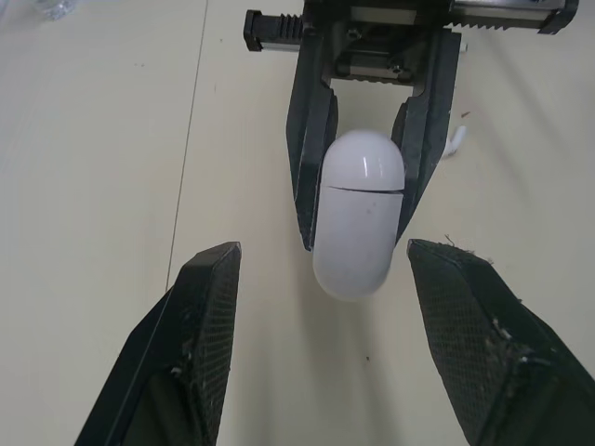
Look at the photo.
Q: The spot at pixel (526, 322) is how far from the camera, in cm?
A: The camera is 6.2 cm from the spot at pixel (526, 322).
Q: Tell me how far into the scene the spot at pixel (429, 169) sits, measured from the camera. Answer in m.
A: Somewhere near 0.104 m.
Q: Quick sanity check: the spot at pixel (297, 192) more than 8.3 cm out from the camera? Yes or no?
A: yes
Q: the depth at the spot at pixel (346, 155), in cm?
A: The depth is 9.6 cm.
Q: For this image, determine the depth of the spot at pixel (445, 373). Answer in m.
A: 0.082 m, roughly.
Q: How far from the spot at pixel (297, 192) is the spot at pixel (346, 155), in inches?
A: My estimate is 0.8 in.
